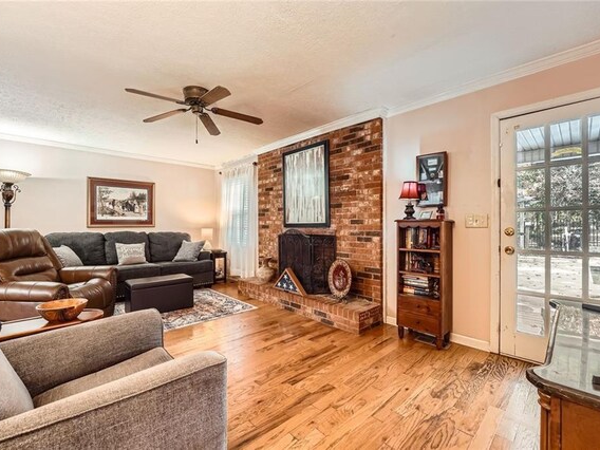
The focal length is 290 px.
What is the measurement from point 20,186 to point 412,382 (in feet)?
18.1

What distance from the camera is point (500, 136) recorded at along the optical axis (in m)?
2.52

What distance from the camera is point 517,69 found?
93.8 inches

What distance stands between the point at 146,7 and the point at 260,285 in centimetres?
331

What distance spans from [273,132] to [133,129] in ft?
6.09

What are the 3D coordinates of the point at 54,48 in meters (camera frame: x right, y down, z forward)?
(-1.75, -1.26, 1.97)

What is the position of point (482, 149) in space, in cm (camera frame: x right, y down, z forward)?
(160, -67, 260)

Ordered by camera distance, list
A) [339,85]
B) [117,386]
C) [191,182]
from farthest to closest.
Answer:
1. [191,182]
2. [339,85]
3. [117,386]

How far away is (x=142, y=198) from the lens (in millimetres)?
5177

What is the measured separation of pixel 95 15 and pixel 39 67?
1019 millimetres

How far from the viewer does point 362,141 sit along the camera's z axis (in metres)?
3.38

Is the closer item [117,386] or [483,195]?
[117,386]

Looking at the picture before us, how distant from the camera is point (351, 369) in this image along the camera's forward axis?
7.24 ft

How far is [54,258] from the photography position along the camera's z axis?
296 cm

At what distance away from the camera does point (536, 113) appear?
2359 mm

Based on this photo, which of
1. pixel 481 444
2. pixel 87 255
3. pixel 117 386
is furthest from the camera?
pixel 87 255

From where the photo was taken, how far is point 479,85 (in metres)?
2.59

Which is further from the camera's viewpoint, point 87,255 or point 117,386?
point 87,255

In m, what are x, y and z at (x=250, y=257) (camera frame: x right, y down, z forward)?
(-0.88, 0.57, 5.06)

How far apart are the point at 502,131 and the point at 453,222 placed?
0.85 metres

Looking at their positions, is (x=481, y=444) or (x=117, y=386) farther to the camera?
(x=481, y=444)

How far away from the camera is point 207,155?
207 inches

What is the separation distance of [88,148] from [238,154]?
2419mm
